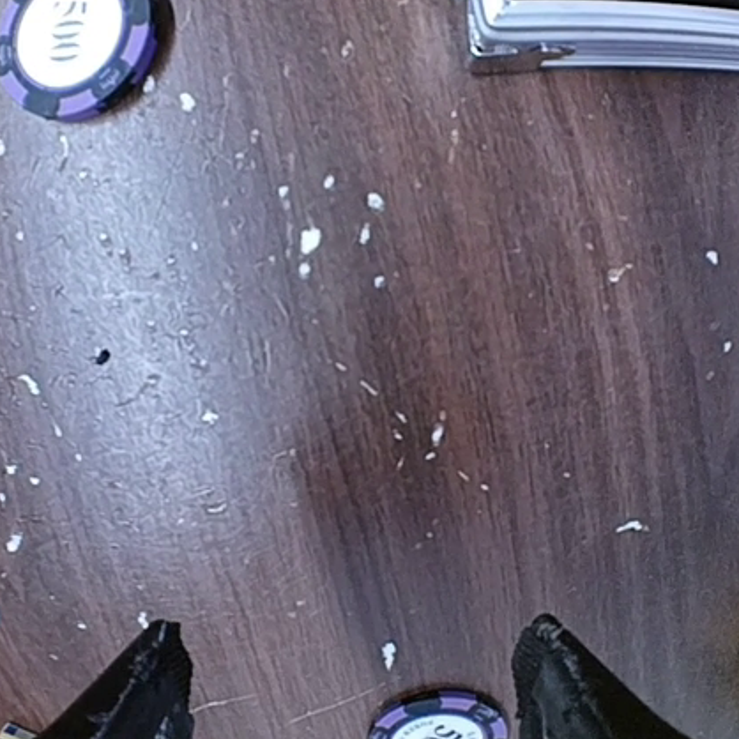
How far do the fingertips need to slide left or right to match up with the purple chip at (x=76, y=43)?
=> 2 inches left
I'm the arm. In my wrist camera, how far is the purple chip at (x=76, y=43) above or below where I'm pointing?
=> 4 inches up
Estimate the camera's range to the purple chip at (x=76, y=43).
=> 4 inches
